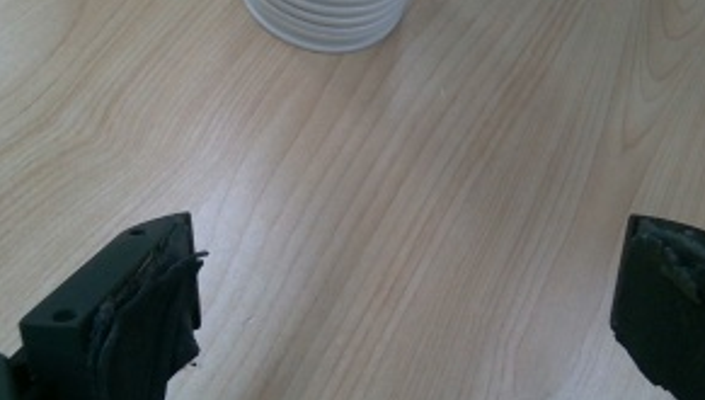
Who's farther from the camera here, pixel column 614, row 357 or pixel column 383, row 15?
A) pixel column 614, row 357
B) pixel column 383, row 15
B)
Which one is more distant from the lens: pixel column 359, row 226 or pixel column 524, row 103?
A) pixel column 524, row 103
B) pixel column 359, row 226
A)
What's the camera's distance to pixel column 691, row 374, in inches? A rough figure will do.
3 inches.
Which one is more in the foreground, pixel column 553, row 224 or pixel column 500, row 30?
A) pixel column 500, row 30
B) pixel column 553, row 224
B)
